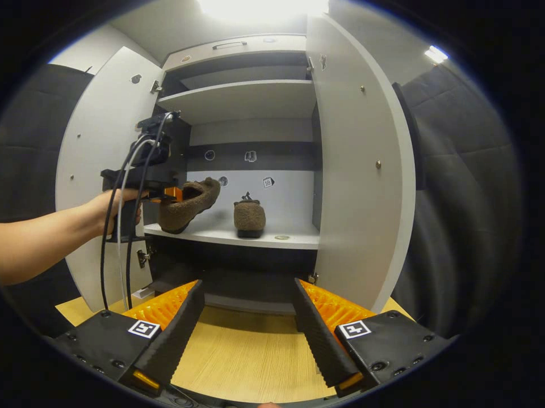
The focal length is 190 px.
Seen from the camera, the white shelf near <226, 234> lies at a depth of 44.0 centimetres.
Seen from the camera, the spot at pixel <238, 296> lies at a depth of 41.9 centimetres.
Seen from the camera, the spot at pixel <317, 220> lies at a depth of 53.5 centimetres.
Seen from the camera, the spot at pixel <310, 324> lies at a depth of 9.0 centimetres.
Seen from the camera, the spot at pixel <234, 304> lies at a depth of 37.9 centimetres.
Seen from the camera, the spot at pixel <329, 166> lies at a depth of 32.7 centimetres.
